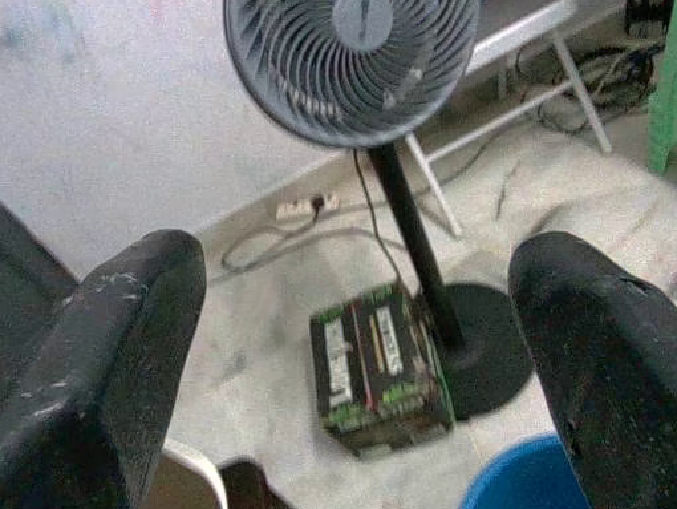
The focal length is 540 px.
Input: Please give distance of point (507, 428) from point (532, 433). [cm] Leave out the unit.
Output: 4
Input: Give the depth of point (507, 428) relative to the camera. [cm] Leave out the unit.
Output: 88
Input: delta depth point (384, 184) vs point (390, 63), in cm? Leave out the unit.
Output: 22
Input: Estimate how far from the lens point (47, 375) is. [cm] Leave out the unit.
Output: 6
Input: Can you measure point (226, 360) to point (390, 63), in cm? Leave out the unit.
Output: 80
Input: Which object, point (137, 400) or point (226, 360), has more distance to the camera?
Output: point (226, 360)
